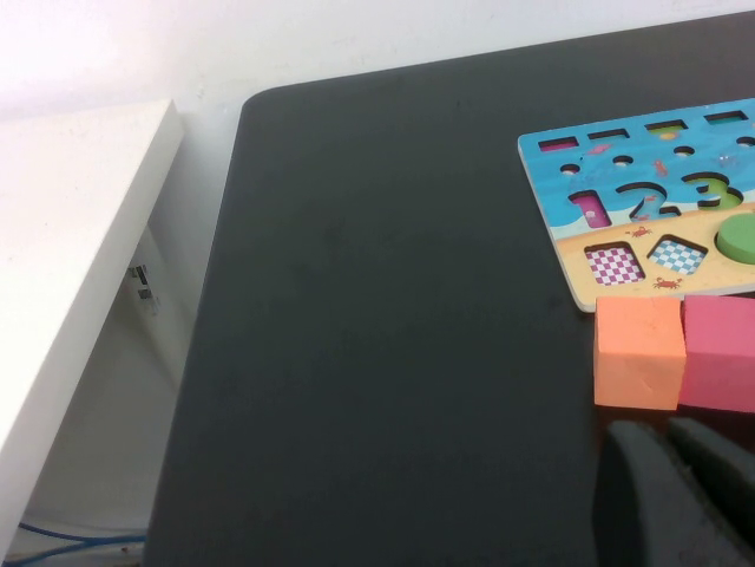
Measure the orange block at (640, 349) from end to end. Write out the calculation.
Real span ≈ 4.8 cm
Edge pixels: (639, 406), (641, 297)
Span in pixels = √((641 - 639)² + (406 - 297)²) = 109 px
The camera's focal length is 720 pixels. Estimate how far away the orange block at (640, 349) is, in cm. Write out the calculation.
Distance = focal length × real span / span in pixels = 720 × 4.8 / 109 = 31.7 cm
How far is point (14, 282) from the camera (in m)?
0.441
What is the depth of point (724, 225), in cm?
38.5
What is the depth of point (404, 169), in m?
0.506
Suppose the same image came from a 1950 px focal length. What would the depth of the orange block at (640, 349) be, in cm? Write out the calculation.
Distance = focal length × real span / span in pixels = 1950 × 4.8 / 109 = 85.9 cm
